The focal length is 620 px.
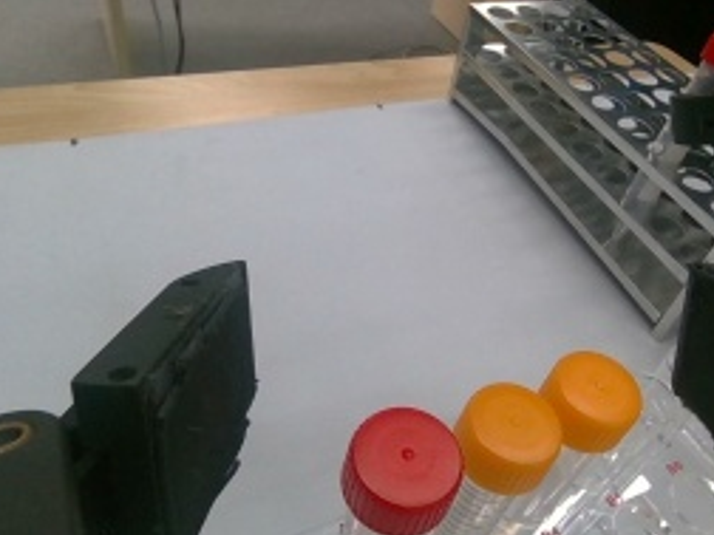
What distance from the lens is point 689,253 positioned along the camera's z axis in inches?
11.35

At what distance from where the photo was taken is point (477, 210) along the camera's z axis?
372mm

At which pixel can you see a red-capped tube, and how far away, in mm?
[400, 471], 104 mm

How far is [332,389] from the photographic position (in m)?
0.267

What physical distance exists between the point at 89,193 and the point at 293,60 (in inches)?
70.81

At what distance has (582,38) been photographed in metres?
0.398

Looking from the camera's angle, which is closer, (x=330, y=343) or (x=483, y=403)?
(x=483, y=403)

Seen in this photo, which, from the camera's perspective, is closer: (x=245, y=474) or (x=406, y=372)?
(x=245, y=474)

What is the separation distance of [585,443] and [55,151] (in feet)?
1.109

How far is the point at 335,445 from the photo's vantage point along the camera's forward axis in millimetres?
247

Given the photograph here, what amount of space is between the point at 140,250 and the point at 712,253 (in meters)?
0.274

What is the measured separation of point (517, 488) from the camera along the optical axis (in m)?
0.119

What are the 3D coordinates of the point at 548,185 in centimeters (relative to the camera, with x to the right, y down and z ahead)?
(11.8, -5.0, 37.2)

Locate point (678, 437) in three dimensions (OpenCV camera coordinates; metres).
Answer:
(0.147, 0.078, 0.268)

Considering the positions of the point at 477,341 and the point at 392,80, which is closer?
the point at 477,341

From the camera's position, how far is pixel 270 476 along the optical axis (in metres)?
0.235

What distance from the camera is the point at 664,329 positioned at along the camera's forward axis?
0.999ft

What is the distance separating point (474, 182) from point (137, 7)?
1855 mm
